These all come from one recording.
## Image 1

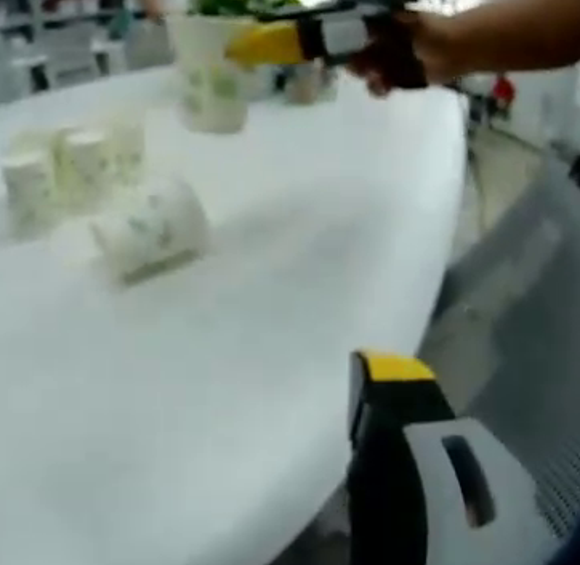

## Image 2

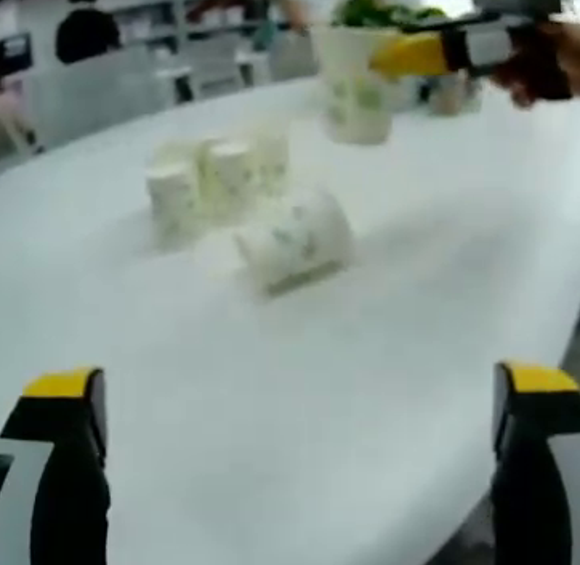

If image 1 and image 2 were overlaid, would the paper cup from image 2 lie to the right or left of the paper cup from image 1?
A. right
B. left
A.
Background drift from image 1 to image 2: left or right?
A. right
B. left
A.
